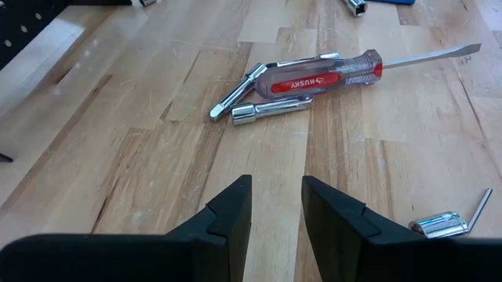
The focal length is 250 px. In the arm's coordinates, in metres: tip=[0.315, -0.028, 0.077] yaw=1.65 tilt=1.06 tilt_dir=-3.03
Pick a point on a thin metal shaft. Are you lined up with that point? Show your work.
Thin metal shaft: pixel (463, 50)
Where the gripper would land if lowered vertically: (276, 242)
Offset right in the picture ≈ 0.189 m
Offset up in the picture ≈ 0.169 m
Picture right, in the arm's axes = (cos(yaw), sin(yaw)) = (cos(1.65), sin(1.65)) = (-0.079, 0.997)
Picture up, in the arm's axes = (-sin(yaw), cos(yaw)) = (-0.997, -0.079)
Move = offset right × picture right + offset up × picture up = 0.189 × (-0.079, 0.997) + 0.169 × (-0.997, -0.079) = (-0.183, 0.175) m
New position = tip + move = (0.315, -0.028) + (-0.183, 0.175) = (0.132, 0.147) m
Distance to move = √((-0.183)² + 0.175²) = 0.253 m
Lined up (within 0.02 m)? 0.253 ≥ 0.02, so no
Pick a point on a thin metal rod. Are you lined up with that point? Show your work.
Thin metal rod: pixel (489, 190)
Where the gripper would land if lowered vertically: (276, 242)
Offset right in the picture ≈ 0.144 m
Offset up in the picture ≈ 0.029 m
Picture right, in the arm's axes = (cos(yaw), sin(yaw)) = (cos(1.65), sin(1.65)) = (-0.079, 0.997)
Picture up, in the arm's axes = (-sin(yaw), cos(yaw)) = (-0.997, -0.079)
Move = offset right × picture right + offset up × picture up = 0.144 × (-0.079, 0.997) + 0.029 × (-0.997, -0.079) = (-0.040, 0.141) m
New position = tip + move = (0.315, -0.028) + (-0.040, 0.141) = (0.275, 0.113) m
Distance to move = √((-0.040)² + 0.141²) = 0.147 m
Lined up (within 0.02 m)? 0.147 ≥ 0.02, so no
